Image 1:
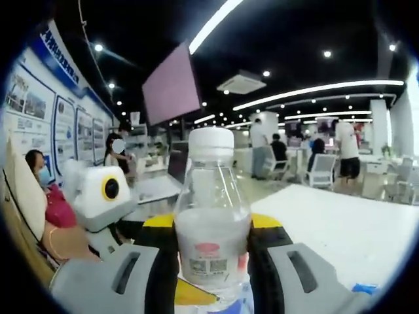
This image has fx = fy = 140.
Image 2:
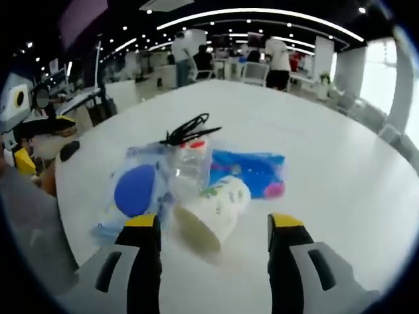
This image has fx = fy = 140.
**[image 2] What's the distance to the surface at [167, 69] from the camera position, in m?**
3.81 m

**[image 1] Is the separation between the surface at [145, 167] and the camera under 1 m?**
No

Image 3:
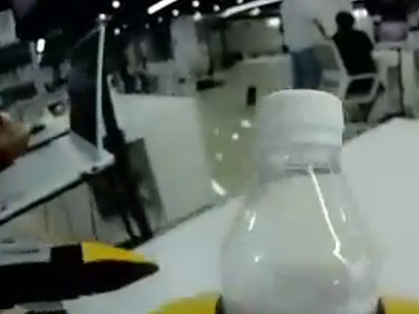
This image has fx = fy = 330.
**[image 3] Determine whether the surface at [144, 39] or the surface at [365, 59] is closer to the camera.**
The surface at [365, 59]

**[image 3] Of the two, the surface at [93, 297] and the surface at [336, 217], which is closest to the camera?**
The surface at [336, 217]

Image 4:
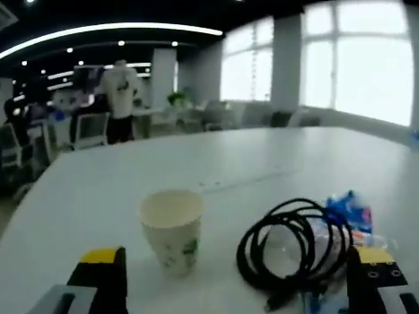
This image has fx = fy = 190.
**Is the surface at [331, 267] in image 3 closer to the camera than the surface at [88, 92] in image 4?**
Yes

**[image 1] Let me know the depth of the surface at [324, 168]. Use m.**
1.72 m

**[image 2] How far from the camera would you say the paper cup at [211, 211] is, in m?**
0.12 m

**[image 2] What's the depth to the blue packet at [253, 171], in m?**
0.23 m

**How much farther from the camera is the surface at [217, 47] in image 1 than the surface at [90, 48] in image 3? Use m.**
1.43 m

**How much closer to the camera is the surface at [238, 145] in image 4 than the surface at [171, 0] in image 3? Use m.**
4.49 m

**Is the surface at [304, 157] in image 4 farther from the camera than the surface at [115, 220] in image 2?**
Yes

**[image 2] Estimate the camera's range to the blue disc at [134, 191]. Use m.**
0.21 m

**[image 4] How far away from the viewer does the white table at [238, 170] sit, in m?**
0.50 m

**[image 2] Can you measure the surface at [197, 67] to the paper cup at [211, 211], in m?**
2.87 m

